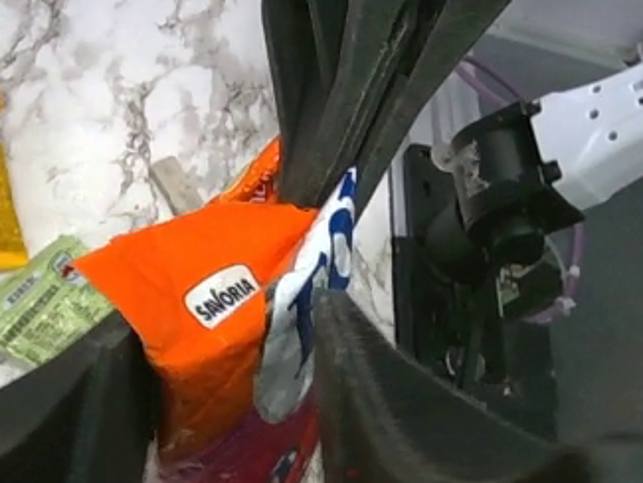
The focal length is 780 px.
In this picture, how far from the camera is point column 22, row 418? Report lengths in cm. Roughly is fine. 8
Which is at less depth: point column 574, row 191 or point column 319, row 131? point column 319, row 131
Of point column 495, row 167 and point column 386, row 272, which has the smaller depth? point column 495, row 167
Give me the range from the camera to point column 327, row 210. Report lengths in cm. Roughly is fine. 17
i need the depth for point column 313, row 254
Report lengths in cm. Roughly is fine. 15
